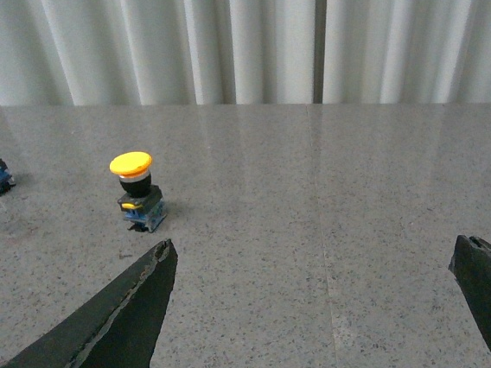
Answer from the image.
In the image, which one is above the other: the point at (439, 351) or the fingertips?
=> the fingertips
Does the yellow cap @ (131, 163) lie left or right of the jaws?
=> left
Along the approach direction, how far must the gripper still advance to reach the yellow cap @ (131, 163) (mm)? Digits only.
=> 210
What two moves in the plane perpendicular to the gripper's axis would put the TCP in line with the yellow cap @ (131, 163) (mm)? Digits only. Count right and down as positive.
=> (-147, 87)
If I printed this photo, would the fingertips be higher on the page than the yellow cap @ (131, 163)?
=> no
